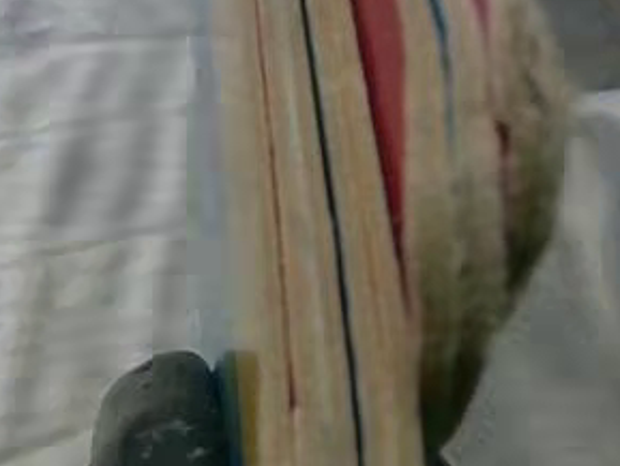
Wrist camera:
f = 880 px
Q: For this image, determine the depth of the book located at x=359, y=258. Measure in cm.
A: 6.8 centimeters
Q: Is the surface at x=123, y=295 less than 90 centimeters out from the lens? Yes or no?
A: yes
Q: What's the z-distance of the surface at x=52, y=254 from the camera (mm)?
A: 433 millimeters
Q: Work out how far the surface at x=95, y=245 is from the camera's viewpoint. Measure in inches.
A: 17.7 inches
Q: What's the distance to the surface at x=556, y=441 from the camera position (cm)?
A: 48.3 centimeters
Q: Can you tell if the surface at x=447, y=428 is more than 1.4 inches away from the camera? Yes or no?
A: yes
